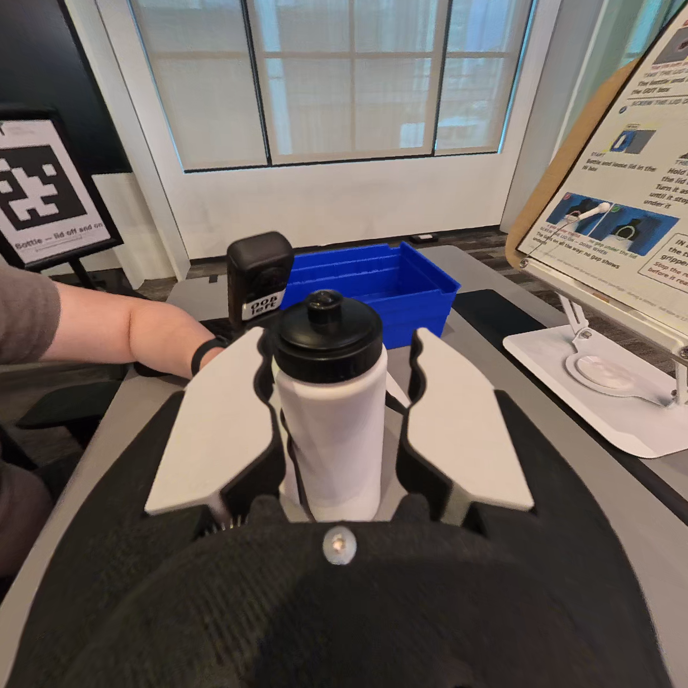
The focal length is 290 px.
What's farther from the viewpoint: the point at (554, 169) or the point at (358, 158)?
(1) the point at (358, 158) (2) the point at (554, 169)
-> (1)
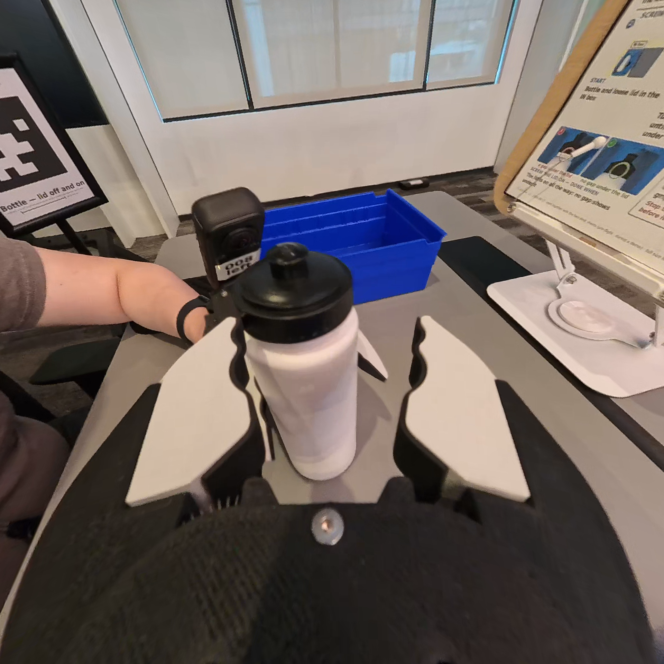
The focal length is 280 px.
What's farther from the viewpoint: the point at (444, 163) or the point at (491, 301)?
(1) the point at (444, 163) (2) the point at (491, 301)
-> (1)
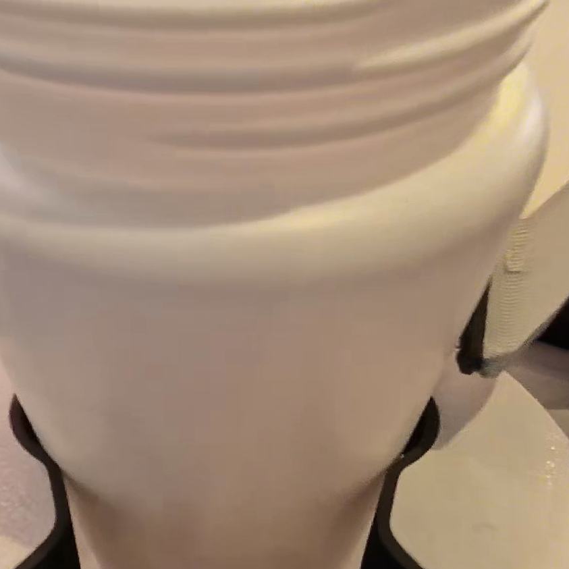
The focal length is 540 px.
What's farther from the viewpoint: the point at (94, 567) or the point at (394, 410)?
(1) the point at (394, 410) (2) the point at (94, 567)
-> (2)
